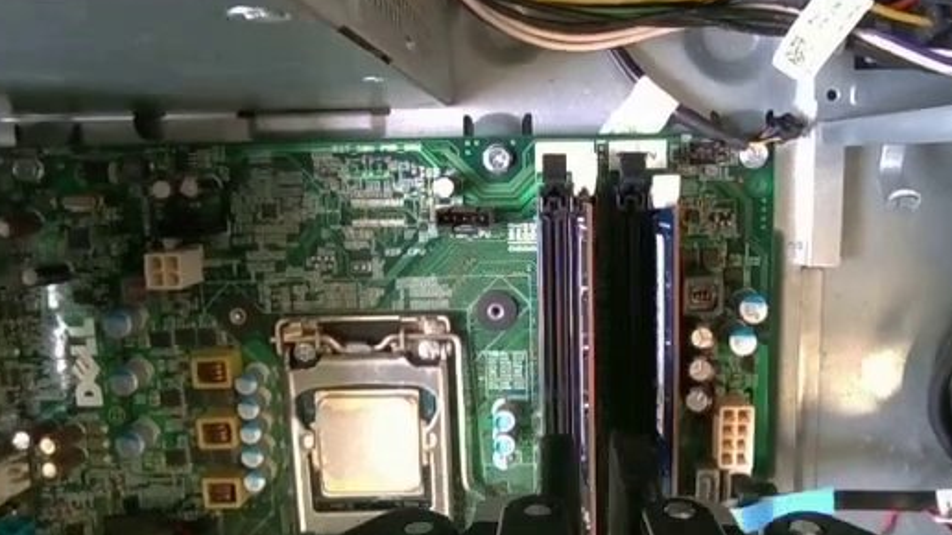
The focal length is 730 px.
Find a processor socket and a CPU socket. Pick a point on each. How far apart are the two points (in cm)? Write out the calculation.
Processor socket: at (366, 458), depth ≈ 21.2 cm
CPU socket: at (375, 380), depth ≈ 21.0 cm
Difference in the image plane ≈ 2.3 cm
Depth difference = 21.2 - 21.0 = 0.2 cm
Total distance = √(difference in the image plane² + depth difference²) = √(2.3² + 0.2²) = 2.3 cm
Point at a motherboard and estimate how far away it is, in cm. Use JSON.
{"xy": [238, 349], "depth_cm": 21.2}
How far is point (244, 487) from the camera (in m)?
0.213
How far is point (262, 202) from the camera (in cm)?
20.6
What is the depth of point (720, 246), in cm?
21.0
